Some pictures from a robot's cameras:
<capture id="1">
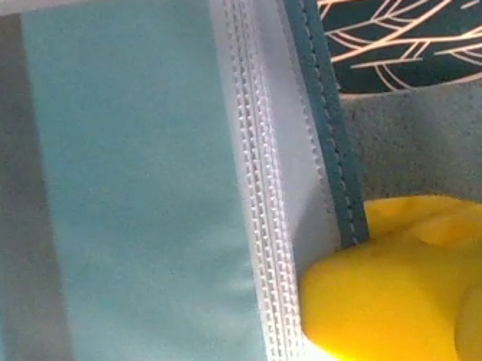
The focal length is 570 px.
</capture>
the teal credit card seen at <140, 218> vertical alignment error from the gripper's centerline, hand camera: 3 millimetres up.
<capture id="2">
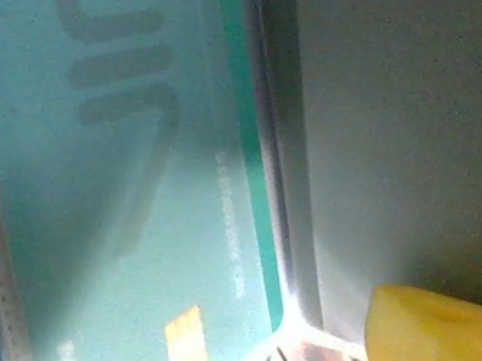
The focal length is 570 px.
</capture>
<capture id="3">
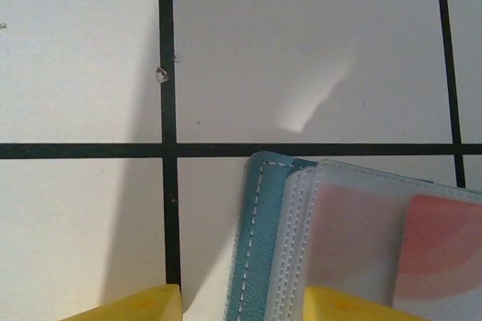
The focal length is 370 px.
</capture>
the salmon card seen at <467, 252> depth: 115 millimetres.
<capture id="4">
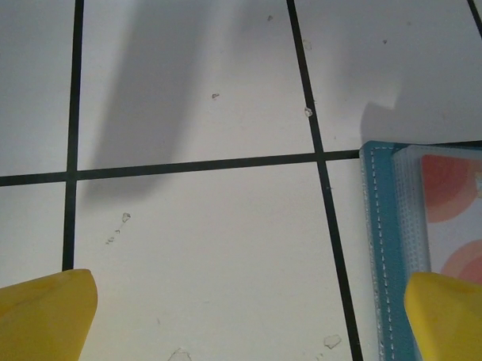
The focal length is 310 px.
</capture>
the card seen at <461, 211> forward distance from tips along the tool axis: 32 millimetres.
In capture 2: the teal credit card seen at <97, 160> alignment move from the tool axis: 10 millimetres left; 32 millimetres up.
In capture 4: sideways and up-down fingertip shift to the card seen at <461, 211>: 81 millimetres right; 6 millimetres up.
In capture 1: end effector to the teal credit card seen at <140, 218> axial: 21 millimetres.
